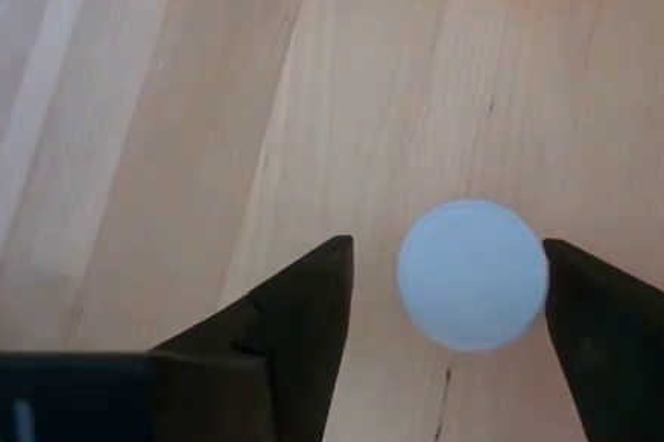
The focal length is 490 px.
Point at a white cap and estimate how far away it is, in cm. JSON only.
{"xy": [471, 269], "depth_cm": 8.5}
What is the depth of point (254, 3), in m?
0.166
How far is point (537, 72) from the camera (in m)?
0.151
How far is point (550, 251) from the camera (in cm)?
9.8
